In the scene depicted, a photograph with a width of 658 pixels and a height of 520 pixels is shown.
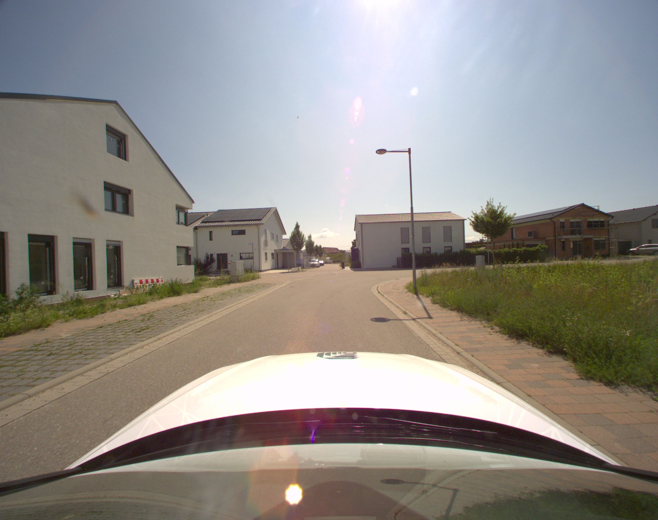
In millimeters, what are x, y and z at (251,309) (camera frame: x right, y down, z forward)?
(-2570, 1570, 7682)

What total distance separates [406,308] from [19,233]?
13.3 m

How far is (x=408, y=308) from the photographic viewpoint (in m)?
7.48

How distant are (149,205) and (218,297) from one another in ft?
28.9

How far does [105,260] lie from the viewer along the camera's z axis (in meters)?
11.6

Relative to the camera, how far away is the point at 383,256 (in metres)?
32.9

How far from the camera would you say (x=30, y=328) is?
5.36 metres

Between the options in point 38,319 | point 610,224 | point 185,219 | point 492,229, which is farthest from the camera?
point 610,224

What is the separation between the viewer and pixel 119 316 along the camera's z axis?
6682 mm

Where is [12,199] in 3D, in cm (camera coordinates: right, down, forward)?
(-1091, -196, 835)

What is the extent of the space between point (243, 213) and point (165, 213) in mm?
18850

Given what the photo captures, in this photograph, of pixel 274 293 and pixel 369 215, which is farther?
pixel 369 215

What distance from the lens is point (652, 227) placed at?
37.5m

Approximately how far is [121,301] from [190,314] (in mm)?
5197

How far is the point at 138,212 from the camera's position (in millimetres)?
13583

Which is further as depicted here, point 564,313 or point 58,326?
point 58,326

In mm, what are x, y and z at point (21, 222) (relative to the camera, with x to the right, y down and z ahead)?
(-10862, -1240, 8557)

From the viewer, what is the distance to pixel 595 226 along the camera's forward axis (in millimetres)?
35945

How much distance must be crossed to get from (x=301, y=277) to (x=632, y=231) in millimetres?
52567

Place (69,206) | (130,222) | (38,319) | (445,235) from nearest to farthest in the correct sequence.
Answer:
1. (38,319)
2. (69,206)
3. (130,222)
4. (445,235)

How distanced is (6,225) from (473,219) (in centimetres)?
2763

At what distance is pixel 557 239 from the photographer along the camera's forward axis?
1377 inches

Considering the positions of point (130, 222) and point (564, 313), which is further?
point (130, 222)
